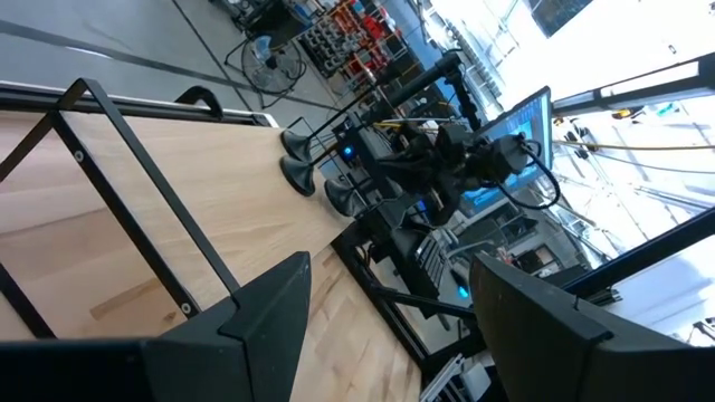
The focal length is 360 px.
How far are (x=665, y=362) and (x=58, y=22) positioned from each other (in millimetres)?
2287

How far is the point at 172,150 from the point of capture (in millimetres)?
329

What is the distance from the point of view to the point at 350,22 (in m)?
3.55

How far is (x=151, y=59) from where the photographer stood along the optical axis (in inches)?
80.00

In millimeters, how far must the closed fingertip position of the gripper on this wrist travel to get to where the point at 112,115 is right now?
224

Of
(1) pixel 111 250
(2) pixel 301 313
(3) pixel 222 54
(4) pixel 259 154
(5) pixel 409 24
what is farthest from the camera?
(5) pixel 409 24

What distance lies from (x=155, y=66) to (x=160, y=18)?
0.53 meters

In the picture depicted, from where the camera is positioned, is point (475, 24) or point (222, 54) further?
point (475, 24)

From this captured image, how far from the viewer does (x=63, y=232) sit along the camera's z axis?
309 millimetres

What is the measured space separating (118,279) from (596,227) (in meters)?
4.51

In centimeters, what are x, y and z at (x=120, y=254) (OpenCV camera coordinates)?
(-22.8, 4.7, 34.0)

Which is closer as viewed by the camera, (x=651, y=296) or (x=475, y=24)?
(x=651, y=296)

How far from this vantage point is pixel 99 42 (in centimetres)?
176.8

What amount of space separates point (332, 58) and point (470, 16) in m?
1.70

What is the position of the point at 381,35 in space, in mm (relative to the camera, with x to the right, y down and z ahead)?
(210, -1698, 3601)

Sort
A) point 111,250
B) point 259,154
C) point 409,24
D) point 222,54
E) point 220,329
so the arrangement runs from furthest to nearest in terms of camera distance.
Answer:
1. point 409,24
2. point 222,54
3. point 259,154
4. point 111,250
5. point 220,329

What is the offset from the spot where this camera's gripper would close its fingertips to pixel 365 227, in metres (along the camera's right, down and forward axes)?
(0.002, 0.030, 0.690)

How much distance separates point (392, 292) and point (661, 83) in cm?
278.9

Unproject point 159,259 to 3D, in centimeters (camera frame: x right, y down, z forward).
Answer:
(-13.5, 3.7, 24.2)

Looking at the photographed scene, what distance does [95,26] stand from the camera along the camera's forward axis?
180.6 centimetres

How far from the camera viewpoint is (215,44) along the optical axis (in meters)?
2.73

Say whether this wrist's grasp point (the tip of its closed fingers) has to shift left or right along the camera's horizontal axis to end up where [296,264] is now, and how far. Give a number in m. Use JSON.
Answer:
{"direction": "left", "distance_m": 0.027}

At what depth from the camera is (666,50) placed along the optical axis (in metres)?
2.80

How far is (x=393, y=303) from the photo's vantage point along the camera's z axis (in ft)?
2.82

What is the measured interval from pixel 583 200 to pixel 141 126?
4.53 m

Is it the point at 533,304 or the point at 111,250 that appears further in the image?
the point at 111,250

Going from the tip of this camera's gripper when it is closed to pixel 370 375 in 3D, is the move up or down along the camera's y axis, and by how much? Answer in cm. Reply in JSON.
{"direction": "down", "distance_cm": 27.8}
